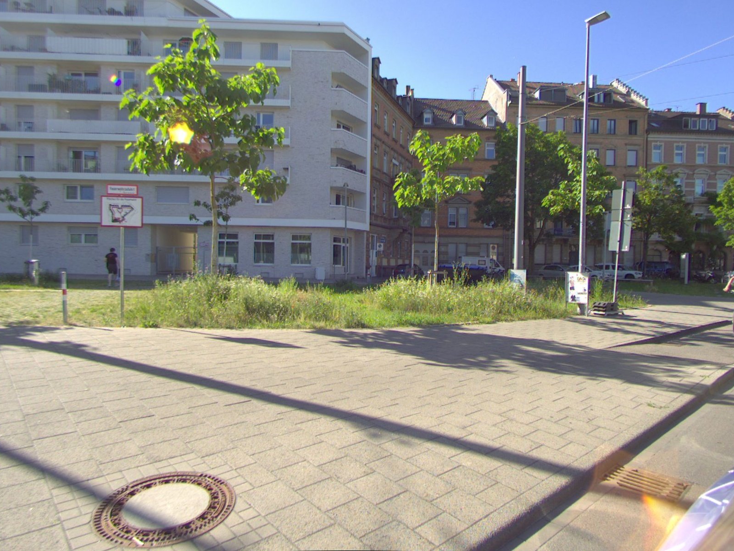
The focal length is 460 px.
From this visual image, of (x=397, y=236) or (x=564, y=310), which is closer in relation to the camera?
(x=564, y=310)

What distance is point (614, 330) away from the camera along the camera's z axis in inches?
417

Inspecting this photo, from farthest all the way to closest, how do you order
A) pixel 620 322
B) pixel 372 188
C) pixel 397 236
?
pixel 397 236
pixel 372 188
pixel 620 322

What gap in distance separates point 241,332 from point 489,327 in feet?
17.1

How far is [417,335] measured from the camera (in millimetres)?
8435

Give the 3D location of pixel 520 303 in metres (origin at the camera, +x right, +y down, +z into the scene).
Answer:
(4.32, 0.76, 13.03)

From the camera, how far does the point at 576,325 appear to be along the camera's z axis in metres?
11.0

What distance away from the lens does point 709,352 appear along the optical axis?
8.46 m

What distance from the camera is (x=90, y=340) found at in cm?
678

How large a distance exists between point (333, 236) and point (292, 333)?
27527mm

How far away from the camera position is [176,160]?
359 inches

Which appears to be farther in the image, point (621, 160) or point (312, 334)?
point (621, 160)

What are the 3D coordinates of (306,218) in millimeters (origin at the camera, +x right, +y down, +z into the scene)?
(-4557, -4118, 33773)

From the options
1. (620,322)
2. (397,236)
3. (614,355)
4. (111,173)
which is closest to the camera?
(614,355)

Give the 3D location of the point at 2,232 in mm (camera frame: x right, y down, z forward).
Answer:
(-27220, -3093, 32907)

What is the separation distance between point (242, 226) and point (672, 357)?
30449 millimetres

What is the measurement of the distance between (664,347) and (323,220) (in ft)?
88.6

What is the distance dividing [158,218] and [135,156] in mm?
25534

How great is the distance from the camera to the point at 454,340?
321 inches

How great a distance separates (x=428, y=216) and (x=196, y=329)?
143 feet

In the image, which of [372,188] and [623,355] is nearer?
[623,355]

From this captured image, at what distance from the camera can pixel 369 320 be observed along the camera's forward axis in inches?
386

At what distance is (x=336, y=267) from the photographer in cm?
3562
